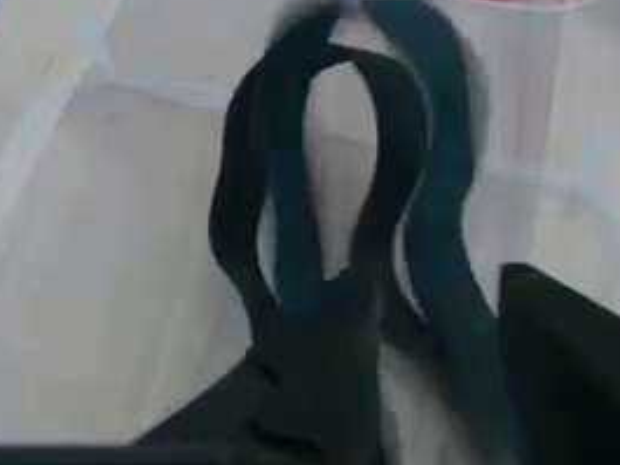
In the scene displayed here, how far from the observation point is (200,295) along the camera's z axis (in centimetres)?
19.5

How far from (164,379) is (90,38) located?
11.3cm

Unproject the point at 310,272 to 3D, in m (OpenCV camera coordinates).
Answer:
(0.000, 0.009, 0.179)

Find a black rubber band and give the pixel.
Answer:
[338,160]

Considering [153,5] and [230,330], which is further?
[153,5]

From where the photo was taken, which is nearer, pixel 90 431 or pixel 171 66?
pixel 90 431

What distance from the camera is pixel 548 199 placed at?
19.6 cm

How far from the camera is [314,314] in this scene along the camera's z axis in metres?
0.087

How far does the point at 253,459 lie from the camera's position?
0.039 m

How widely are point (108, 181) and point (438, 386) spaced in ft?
0.347

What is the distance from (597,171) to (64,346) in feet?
0.473

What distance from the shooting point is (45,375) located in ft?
0.624

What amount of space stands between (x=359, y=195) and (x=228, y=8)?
80 millimetres

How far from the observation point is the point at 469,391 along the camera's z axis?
0.169 meters

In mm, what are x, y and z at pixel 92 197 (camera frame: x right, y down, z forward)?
(-59, -10, 211)

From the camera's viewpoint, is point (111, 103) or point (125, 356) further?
point (111, 103)

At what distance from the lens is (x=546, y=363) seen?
84mm

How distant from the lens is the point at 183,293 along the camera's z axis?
0.196 m
